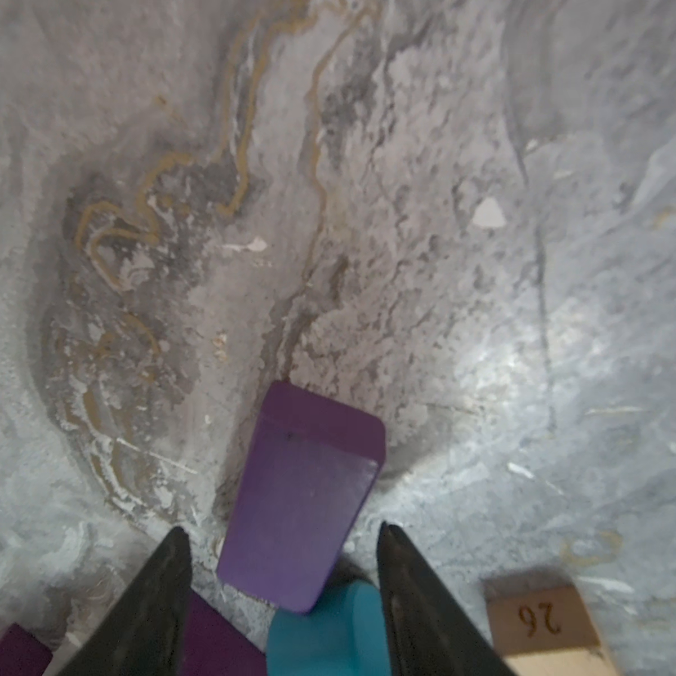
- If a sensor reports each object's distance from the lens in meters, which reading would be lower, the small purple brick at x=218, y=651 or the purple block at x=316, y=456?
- The purple block.
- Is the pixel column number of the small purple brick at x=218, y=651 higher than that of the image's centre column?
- No.
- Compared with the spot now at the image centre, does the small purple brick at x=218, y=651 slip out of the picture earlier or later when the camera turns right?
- Earlier.
